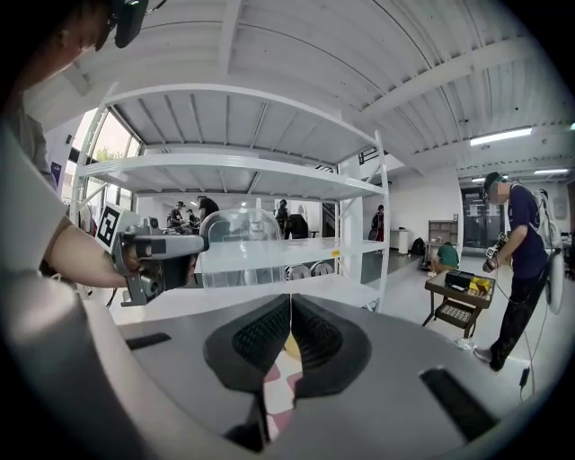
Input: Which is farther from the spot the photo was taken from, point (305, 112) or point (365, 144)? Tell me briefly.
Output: point (365, 144)
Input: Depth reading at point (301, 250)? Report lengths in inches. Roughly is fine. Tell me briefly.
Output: About 28 inches.
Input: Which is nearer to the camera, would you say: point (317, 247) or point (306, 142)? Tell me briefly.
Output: Going with point (317, 247).
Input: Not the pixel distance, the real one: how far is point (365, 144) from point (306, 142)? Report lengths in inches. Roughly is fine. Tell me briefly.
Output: Around 20 inches, point to point.
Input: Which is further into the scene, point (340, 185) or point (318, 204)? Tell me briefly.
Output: Point (318, 204), it's more distant.
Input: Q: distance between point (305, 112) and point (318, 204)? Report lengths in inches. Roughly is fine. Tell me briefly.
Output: Roughly 117 inches.
